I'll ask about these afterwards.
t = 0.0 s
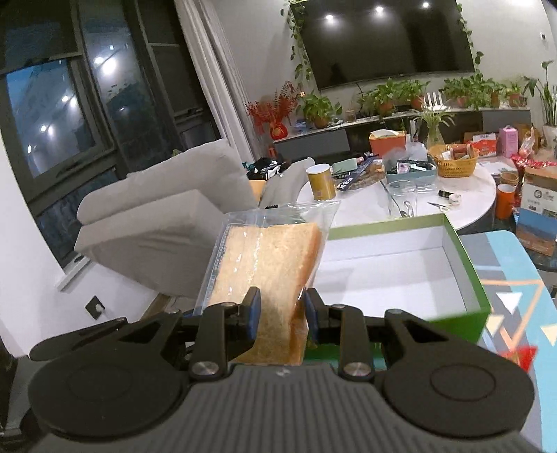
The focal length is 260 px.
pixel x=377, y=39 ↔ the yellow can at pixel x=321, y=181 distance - 73.6 in
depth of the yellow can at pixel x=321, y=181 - 34.1 in
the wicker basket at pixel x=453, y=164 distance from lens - 28.2 in
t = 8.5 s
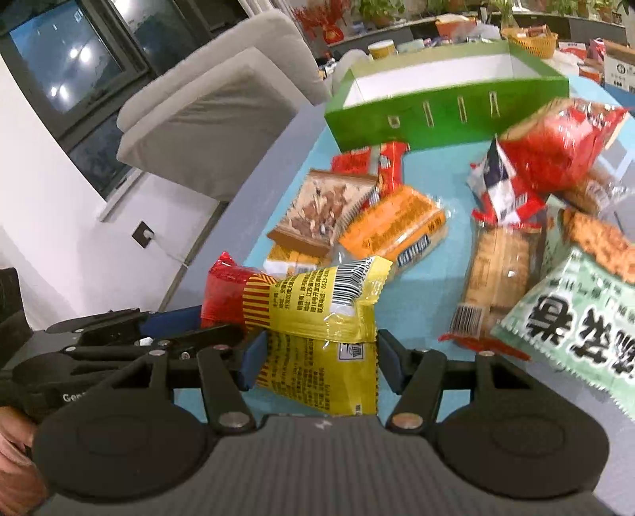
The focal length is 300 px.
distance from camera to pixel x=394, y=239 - 7.3 in
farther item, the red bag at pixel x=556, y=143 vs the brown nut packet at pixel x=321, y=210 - the brown nut packet
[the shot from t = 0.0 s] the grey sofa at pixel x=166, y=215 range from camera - 19.3 in
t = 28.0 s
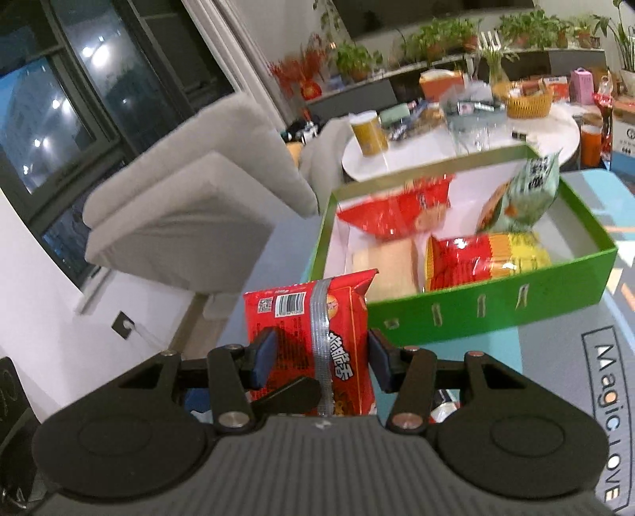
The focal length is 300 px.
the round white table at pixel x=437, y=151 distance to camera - 27.0 in
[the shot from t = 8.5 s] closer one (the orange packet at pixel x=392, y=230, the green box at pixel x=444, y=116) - the orange packet
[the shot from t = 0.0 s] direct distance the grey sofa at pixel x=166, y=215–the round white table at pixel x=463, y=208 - 29.8 in
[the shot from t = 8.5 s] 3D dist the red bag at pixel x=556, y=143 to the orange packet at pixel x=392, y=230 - 5.0 in
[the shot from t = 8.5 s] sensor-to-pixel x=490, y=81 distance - 8.1 in
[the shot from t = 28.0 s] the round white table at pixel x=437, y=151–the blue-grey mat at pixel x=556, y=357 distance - 25.2 in
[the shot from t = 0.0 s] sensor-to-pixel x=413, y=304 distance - 12.3 in
